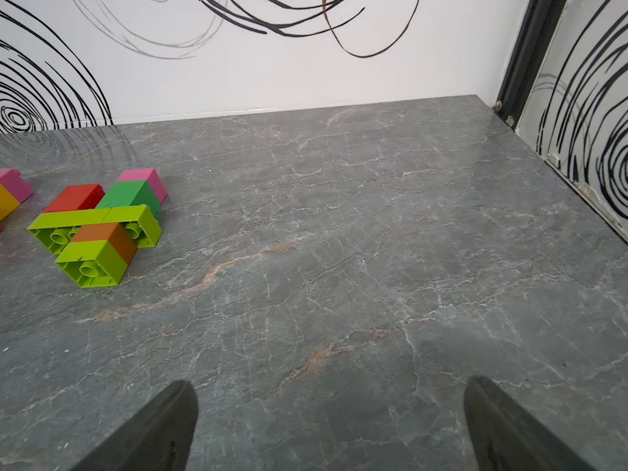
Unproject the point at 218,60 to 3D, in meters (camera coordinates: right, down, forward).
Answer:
(-0.135, -0.232, 0.411)

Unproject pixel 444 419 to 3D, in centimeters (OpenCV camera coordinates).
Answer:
(7.3, 9.6, 15.9)

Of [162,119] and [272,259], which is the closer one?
[272,259]

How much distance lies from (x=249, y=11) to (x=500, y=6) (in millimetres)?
329

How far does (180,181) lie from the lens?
343 mm

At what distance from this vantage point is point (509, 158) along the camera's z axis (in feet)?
1.021

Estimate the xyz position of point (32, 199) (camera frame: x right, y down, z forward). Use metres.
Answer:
(-0.323, -0.040, 0.349)

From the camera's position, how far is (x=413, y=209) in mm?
274

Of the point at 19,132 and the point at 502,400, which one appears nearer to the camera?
the point at 502,400

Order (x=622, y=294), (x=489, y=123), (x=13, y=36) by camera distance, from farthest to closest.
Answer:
(x=13, y=36), (x=489, y=123), (x=622, y=294)

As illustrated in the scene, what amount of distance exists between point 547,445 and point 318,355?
0.463ft

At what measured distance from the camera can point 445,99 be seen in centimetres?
42.6

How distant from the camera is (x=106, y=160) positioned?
0.392m

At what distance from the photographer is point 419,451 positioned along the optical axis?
0.151 metres

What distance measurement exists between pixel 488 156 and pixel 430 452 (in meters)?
0.290

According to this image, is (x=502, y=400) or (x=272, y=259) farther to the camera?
(x=272, y=259)

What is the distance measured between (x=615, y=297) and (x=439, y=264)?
11.9 cm

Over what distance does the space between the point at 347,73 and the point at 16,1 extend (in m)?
0.431

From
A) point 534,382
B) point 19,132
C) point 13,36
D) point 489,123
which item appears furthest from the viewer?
point 19,132

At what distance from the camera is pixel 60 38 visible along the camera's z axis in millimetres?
403

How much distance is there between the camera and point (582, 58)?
0.313 metres

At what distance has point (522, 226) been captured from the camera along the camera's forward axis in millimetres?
245

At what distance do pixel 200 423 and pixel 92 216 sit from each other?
19.3 centimetres
